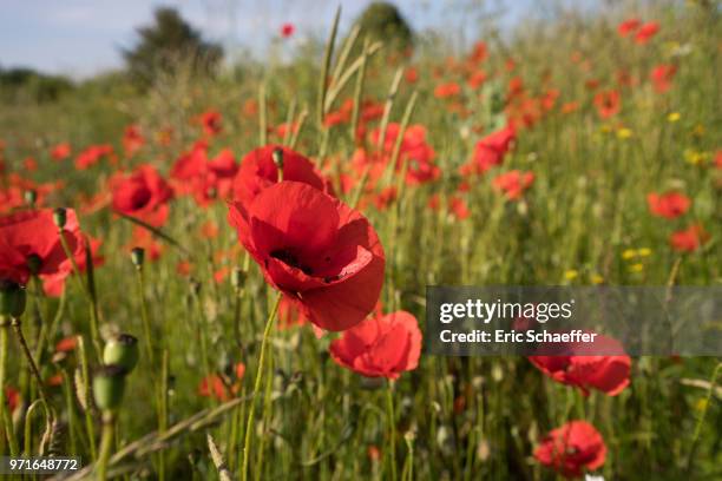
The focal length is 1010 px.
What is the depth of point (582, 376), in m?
0.581
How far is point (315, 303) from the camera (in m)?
0.437
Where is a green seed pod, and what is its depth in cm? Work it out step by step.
Location: (109, 387)
Endpoints: (105, 409), (113, 364)
Apparent size = √((113 − 105)² + (409 − 364)²) = 46 px
Real size ≈ 1.4 cm
Depth = focal length × real size ÷ apparent size = 1010 × 1.4 ÷ 46 = 30.7 cm
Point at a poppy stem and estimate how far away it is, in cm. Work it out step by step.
Location: (33, 369)
Endpoints: (13, 317), (52, 422)
Apparent size = √((52 − 13)² + (422 − 317)²) = 112 px
Real size ≈ 5.1 cm
Depth = focal length × real size ÷ apparent size = 1010 × 5.1 ÷ 112 = 46.0 cm
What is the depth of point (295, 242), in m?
0.457
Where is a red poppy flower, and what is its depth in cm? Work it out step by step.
Location: (313, 251)
Endpoints: (255, 196), (373, 308)
Apparent size = √((373 − 255)² + (308 − 196)²) = 163 px
Real size ≈ 7.1 cm
Depth = focal length × real size ÷ apparent size = 1010 × 7.1 ÷ 163 = 44.0 cm
